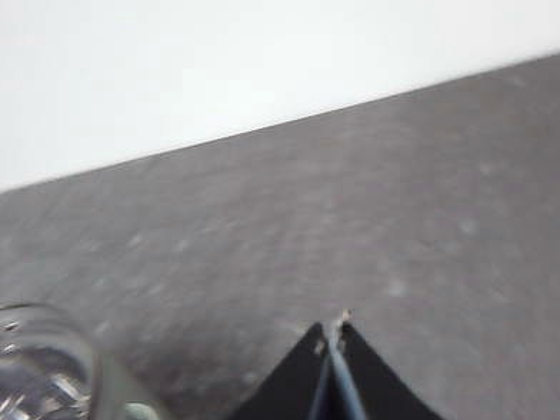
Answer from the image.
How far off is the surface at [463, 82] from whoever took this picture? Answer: 751 millimeters.
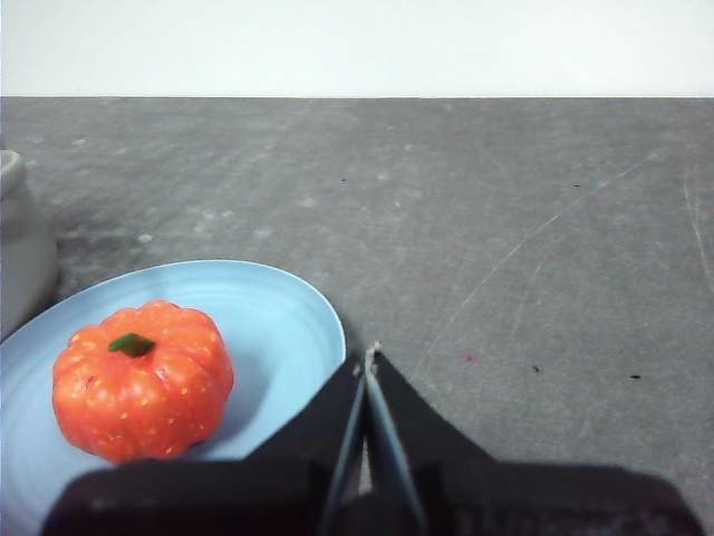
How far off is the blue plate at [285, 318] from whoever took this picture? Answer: 324 millimeters.
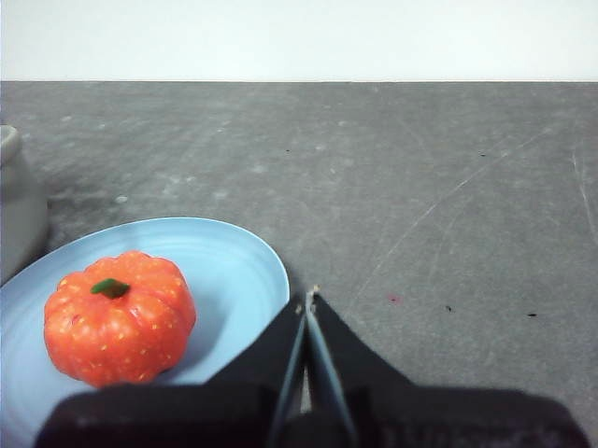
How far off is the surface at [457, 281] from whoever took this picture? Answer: 308 millimeters.
